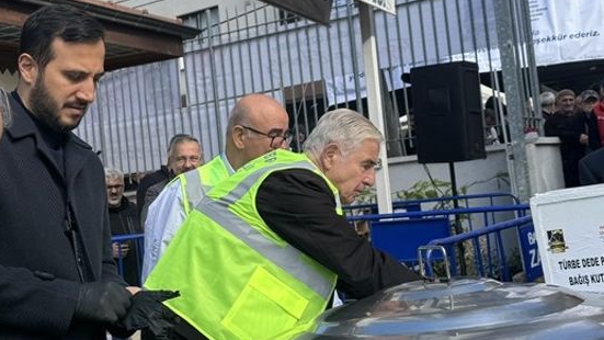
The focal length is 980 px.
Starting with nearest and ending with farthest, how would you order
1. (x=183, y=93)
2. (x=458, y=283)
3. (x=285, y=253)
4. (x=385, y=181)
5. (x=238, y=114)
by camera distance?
(x=458, y=283)
(x=285, y=253)
(x=238, y=114)
(x=385, y=181)
(x=183, y=93)

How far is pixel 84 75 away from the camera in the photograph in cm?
242

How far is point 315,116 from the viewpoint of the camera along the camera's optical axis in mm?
10501

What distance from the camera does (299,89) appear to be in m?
10.2

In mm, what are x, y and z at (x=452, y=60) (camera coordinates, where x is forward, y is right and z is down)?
(9703, 1453, -1067)

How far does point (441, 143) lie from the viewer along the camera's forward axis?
863 cm

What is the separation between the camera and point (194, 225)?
9.09 feet

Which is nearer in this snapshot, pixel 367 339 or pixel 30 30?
pixel 367 339

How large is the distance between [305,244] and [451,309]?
2.28 feet

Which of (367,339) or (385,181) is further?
(385,181)

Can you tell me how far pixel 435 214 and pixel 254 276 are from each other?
447cm

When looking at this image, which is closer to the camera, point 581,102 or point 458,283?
point 458,283

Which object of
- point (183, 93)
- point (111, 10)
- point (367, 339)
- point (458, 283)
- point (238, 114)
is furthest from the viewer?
point (183, 93)

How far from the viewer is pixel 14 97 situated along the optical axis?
8.17 feet

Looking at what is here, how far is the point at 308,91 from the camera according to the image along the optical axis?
10.2m

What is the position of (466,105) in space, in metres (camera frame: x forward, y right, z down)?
(8.55, 1.40, -0.55)

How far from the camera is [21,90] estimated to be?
245cm

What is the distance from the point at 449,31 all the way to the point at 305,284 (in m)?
7.69

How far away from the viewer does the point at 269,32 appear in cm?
1019

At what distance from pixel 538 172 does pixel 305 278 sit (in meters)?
6.87

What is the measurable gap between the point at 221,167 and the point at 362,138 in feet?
3.94

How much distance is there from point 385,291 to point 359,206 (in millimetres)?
7328

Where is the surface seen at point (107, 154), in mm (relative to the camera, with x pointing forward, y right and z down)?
(11421, -2302, -188)
